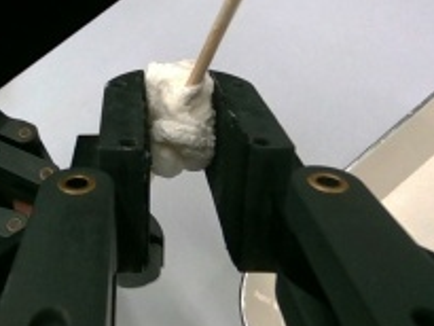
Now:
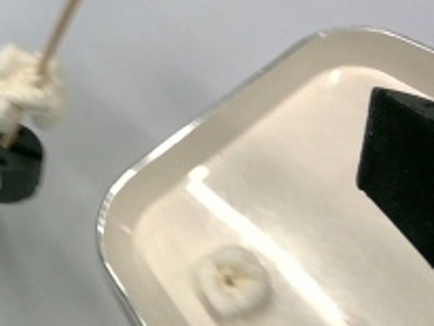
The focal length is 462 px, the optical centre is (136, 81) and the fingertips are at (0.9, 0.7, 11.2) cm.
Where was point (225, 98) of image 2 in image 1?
[372, 147]
